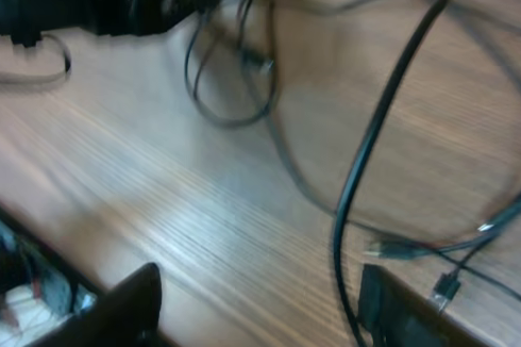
the small plug at pixel (447, 286) distance from fingertips ... 24.2 cm
